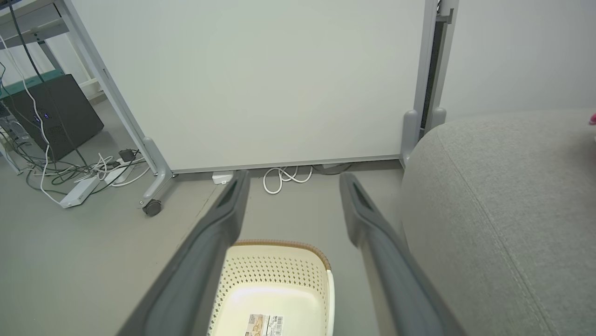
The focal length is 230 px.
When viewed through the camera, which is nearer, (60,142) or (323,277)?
(323,277)

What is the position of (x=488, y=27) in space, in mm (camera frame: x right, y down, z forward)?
(469, -340, 526)

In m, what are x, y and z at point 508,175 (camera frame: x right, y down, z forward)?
(0.261, 0.011, 0.269)

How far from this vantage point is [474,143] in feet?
1.110

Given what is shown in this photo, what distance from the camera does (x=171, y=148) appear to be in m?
0.882

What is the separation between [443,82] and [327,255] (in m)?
0.575

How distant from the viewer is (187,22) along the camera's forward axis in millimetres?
605

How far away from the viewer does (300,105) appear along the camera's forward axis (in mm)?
712

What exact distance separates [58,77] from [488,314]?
2.380 meters

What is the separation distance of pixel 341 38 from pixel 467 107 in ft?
1.394

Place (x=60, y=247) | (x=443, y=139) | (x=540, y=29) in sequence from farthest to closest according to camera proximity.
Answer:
(x=60, y=247) → (x=540, y=29) → (x=443, y=139)

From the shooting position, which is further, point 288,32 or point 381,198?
point 381,198

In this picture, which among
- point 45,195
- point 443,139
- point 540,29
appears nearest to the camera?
point 443,139

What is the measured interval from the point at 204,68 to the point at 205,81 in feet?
0.128

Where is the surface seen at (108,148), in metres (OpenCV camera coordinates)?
(-1.273, -0.122, 1.505)

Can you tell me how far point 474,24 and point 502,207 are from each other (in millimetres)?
525

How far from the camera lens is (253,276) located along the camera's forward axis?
1.791ft

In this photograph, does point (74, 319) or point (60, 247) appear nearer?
point (74, 319)

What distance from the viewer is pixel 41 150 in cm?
139.3

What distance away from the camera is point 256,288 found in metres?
0.549

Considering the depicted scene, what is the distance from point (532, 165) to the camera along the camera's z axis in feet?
0.872

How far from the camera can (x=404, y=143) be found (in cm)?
75.0

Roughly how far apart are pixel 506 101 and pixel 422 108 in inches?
9.14
